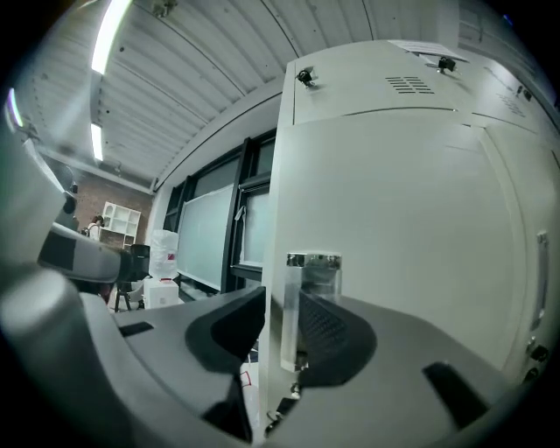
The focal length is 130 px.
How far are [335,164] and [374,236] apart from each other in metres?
0.085

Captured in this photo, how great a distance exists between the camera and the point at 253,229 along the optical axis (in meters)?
1.213

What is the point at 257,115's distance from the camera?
118.0 cm

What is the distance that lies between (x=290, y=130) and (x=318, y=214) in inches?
5.74

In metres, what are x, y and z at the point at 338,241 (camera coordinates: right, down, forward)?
(0.051, 0.015, 0.117)

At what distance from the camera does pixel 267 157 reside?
1493 mm

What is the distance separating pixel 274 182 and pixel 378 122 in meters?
0.153

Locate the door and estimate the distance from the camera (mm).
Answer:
[395,228], 92 mm

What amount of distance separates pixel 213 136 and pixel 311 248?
79.81 inches

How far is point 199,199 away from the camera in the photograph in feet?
6.329

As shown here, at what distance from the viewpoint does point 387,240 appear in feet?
0.309

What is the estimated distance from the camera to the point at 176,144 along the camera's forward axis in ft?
5.853

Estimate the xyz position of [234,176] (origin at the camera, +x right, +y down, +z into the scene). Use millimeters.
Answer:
(-651, -645, 1648)

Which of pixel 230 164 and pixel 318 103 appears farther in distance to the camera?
pixel 230 164

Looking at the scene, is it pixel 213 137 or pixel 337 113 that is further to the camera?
pixel 213 137

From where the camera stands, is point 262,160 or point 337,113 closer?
point 337,113

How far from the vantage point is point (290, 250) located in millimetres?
139

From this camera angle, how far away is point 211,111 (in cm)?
130.7
